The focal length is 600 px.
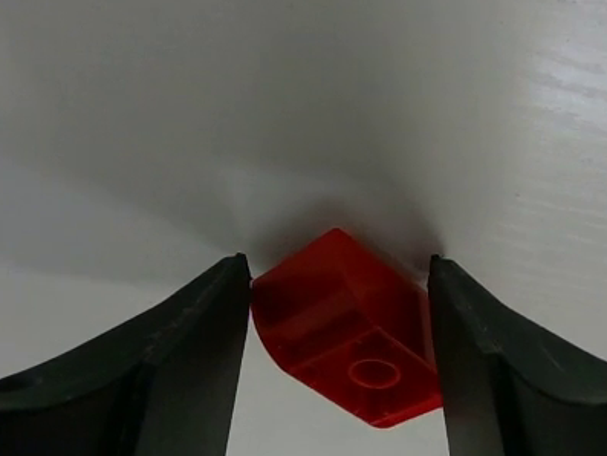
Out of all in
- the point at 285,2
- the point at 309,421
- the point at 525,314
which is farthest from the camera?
the point at 309,421

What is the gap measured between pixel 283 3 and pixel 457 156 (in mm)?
48

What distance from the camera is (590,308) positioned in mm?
151

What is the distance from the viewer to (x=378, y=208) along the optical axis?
0.140 m

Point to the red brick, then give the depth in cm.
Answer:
(350, 331), 13.1 cm

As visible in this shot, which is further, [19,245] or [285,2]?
[19,245]

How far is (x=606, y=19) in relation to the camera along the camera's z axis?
0.100m

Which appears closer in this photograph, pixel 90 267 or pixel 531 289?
pixel 531 289

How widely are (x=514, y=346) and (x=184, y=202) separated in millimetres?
90

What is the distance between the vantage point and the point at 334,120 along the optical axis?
0.409 feet

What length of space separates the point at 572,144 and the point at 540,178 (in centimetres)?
1.1

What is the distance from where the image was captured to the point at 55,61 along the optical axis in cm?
12.7

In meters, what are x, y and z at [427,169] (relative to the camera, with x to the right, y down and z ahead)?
(0.027, -0.013, 0.129)

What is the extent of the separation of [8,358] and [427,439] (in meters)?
0.144

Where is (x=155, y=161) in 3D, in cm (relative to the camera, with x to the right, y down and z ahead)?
(-3.4, -1.5, 14.1)

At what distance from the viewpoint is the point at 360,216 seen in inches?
5.59

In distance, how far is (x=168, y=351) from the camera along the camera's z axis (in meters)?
0.090

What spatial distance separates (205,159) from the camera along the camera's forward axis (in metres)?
0.138
